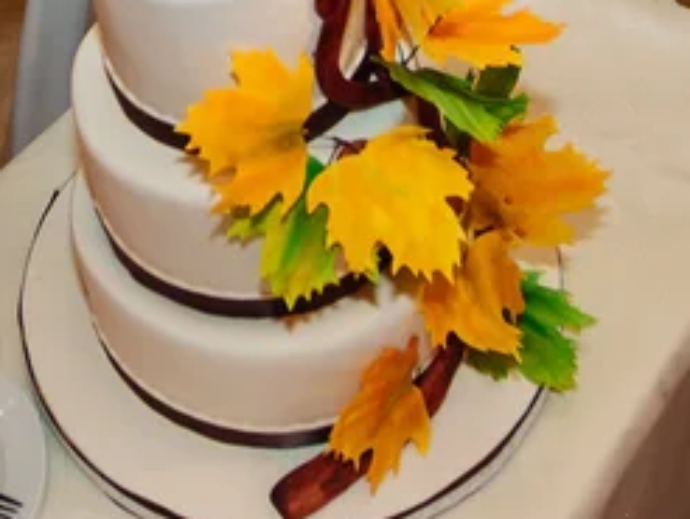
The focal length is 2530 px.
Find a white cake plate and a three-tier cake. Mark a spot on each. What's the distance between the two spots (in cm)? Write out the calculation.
White cake plate: pixel (237, 472), depth ≈ 169.1 cm
Three-tier cake: pixel (147, 172), depth ≈ 157.3 cm
Offset across the image ≈ 21.4 cm
Depth offset = 169.1 − 157.3 = 11.8 cm
Distance = √(offset across the image² + depth offset²) = √(21.4² + 11.8²) = 24.4 cm
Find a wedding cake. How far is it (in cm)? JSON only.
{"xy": [304, 144], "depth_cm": 151.1}
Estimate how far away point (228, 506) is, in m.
1.676
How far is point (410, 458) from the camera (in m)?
1.684
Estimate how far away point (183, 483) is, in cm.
168.7
